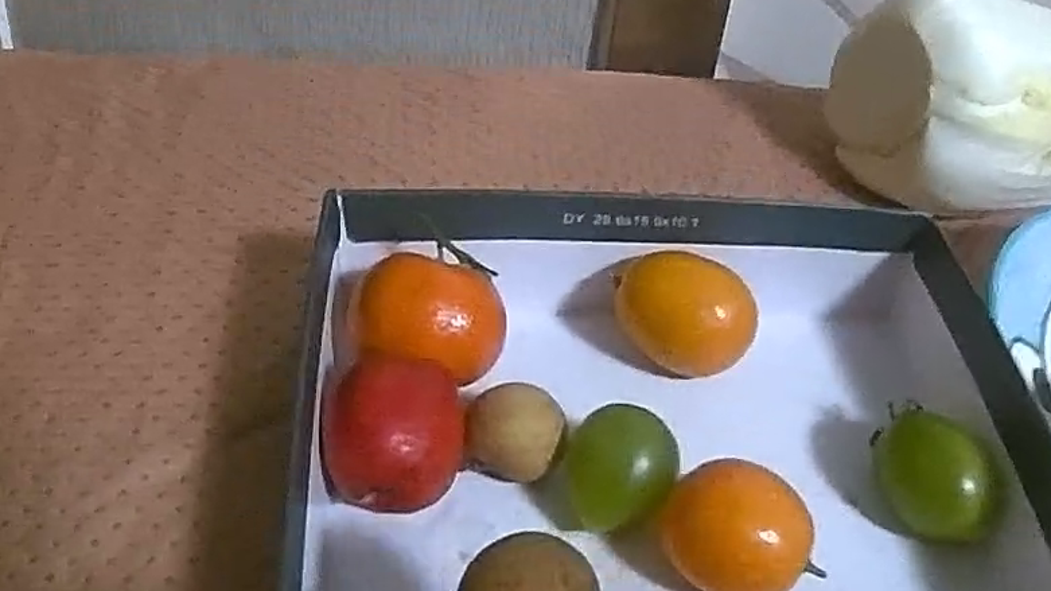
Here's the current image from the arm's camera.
Judging by the image, how wide do you think the small brown round fruit at (516,426) is? (Unit: centimeters) Return JSON. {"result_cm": 2.2}
What's the camera depth reading for the red fruit at (396,426)? (Unit: centimeters) Return JSON. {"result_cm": 21.3}
What distance is there between the small brown round fruit at (516,426) and the red fruit at (396,426)? (Unit: centimeters) Return JSON. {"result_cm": 2.8}
Checking: how far is the small brown round fruit at (516,426) from my camera right now? (Unit: centimeters) Return JSON. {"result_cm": 22.6}
